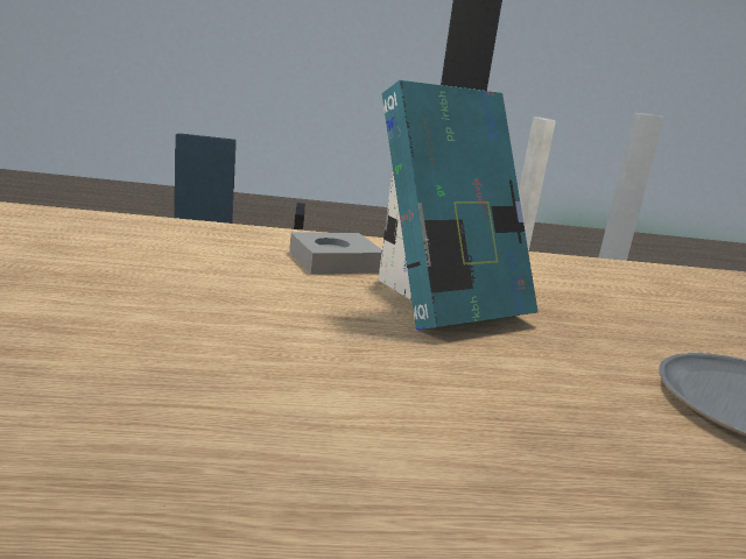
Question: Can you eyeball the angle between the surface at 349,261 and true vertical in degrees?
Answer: 0

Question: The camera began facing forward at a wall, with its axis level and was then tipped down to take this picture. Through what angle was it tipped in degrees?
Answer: 18

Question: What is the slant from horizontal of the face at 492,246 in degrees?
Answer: 62

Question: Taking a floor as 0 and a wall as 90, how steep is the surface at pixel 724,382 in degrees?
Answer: 0

